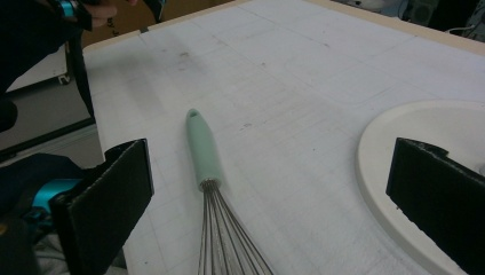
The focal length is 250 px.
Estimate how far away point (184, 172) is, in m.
0.25
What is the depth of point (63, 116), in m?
1.52
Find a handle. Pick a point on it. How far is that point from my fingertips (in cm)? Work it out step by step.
Where the fingertips would meet: at (261, 151), depth ~ 11.2 cm
Handle: at (201, 150), depth ~ 24.1 cm
Forward = object depth - fingertip depth = 24.1 - 11.2 = 12.9 cm
Right of the fingertips ~ -4.8 cm
Down from the fingertips ~ 0.7 cm
Total distance = sqrt(forward**2 + right**2 + down**2) = sqrt(12.9**2 + (-4.8)**2 + 0.7**2) = 13.8 cm
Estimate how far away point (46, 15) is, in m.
0.34
